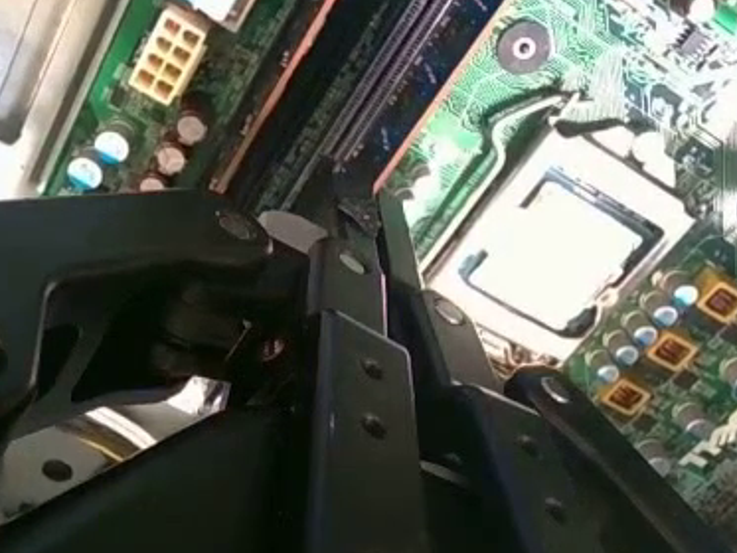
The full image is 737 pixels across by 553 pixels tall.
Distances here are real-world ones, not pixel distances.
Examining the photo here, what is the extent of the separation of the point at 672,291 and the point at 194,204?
142 millimetres

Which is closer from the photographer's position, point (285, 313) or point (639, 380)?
point (285, 313)

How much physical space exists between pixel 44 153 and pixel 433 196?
0.10 meters

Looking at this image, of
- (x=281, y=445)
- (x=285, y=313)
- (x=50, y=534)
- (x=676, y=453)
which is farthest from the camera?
(x=676, y=453)

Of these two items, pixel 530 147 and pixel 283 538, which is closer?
pixel 283 538

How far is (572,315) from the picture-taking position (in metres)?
0.21

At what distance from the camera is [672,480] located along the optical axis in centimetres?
24.7

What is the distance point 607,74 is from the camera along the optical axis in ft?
0.59

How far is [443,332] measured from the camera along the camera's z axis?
0.407 feet

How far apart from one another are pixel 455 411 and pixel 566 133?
10.3 centimetres

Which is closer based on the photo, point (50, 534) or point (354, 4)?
point (50, 534)

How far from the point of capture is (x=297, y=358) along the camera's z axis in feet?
0.33

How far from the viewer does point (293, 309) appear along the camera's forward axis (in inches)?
4.44

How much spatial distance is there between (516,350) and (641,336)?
0.03 metres

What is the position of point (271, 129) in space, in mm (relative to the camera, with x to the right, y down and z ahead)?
(-22, -33, 175)

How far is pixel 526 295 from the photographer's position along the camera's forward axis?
20.5 cm

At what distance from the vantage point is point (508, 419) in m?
0.10

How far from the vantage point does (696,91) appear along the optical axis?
0.603 ft

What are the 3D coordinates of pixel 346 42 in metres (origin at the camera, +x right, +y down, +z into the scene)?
(-0.005, -0.051, 0.169)

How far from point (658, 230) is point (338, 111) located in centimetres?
8.5

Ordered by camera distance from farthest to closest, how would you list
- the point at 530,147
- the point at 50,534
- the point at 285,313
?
the point at 530,147
the point at 285,313
the point at 50,534

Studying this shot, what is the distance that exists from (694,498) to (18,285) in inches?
9.15

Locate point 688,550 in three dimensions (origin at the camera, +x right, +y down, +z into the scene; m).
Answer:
(0.038, 0.033, 0.096)
